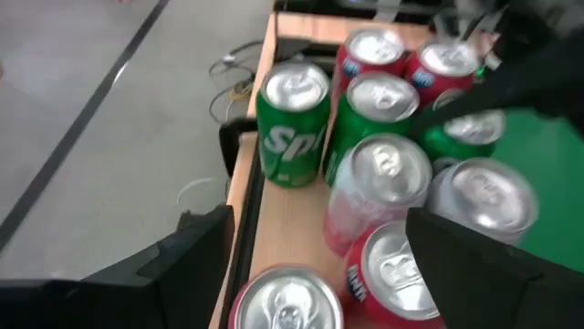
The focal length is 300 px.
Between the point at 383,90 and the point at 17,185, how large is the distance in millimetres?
1655

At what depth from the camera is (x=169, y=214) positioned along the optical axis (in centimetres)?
122.1

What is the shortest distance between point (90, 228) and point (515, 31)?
144.0 cm

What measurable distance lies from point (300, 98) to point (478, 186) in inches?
5.49

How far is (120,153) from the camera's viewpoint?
54.35 inches

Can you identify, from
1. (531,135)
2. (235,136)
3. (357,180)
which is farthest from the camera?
(531,135)

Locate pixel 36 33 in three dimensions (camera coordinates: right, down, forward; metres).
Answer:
(-1.615, -0.837, 1.835)

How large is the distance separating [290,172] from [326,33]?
36.8 centimetres

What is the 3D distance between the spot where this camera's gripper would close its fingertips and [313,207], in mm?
200

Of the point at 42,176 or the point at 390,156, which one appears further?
the point at 42,176

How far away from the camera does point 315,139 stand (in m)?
0.251

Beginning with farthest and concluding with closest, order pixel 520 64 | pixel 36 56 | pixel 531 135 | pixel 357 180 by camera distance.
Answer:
pixel 36 56
pixel 531 135
pixel 357 180
pixel 520 64

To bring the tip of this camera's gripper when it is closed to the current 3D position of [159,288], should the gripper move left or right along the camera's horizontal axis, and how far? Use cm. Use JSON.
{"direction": "left", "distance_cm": 3.7}

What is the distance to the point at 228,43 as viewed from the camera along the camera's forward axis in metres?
1.836

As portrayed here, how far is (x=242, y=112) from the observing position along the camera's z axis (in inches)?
60.36

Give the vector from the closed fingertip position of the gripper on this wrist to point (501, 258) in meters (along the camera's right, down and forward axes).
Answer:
(0.037, 0.002, -0.043)

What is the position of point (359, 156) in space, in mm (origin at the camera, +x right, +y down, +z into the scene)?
(45, -7, 204)

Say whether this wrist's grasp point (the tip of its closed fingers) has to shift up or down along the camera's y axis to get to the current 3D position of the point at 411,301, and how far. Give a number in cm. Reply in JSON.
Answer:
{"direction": "down", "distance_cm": 5.1}

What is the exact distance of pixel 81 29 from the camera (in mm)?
1871

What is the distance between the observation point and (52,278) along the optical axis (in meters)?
1.077

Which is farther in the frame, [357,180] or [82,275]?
[82,275]

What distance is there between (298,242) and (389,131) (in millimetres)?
139

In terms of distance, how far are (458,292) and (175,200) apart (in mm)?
1304

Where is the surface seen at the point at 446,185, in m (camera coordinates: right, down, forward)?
(0.101, 0.013, 0.196)

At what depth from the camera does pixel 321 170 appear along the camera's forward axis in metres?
0.324

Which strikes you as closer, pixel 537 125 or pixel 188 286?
pixel 188 286

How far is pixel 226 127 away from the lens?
386mm
